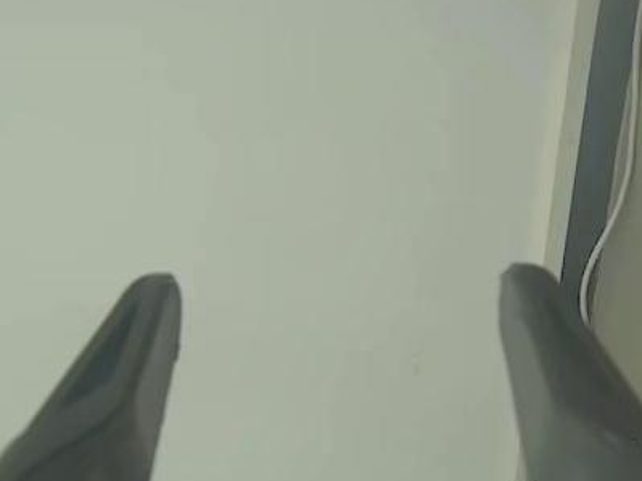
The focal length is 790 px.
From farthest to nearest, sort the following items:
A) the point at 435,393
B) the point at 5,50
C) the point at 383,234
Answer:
the point at 435,393 → the point at 383,234 → the point at 5,50

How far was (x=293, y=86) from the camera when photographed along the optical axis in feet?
2.342

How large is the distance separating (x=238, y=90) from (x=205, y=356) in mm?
287

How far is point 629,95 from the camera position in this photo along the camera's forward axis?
789 millimetres

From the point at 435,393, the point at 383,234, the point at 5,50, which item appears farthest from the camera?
the point at 435,393

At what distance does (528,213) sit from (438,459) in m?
0.346

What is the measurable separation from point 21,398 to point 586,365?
2.597 feet

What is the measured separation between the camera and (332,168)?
30.06 inches

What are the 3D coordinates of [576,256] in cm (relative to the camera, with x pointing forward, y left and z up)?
(87.5, -28.1, -1.6)

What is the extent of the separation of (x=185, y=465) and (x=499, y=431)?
0.392m

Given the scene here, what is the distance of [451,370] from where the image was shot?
93.2 centimetres

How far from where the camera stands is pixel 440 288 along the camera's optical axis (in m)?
0.869

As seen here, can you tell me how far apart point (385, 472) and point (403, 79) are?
1.643ft

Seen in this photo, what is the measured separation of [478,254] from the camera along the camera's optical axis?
860 mm

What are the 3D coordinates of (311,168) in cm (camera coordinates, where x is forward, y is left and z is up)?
(75.8, 1.2, 7.1)

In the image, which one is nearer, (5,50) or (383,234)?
(5,50)

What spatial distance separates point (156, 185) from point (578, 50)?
425 millimetres

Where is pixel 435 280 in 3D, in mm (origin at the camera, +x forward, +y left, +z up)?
(862, -121, -42)

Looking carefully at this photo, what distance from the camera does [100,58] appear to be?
0.658 m

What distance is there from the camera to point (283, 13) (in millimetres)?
681

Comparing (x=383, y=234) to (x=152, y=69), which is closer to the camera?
(x=152, y=69)

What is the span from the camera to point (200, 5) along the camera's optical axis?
659mm
